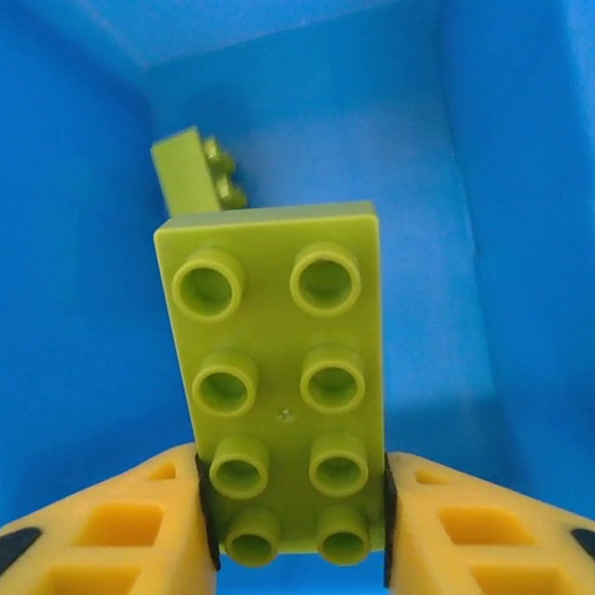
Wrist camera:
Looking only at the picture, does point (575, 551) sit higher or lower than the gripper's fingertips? lower
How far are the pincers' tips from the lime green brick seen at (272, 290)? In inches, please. 1.6 in
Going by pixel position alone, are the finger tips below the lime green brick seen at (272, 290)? yes
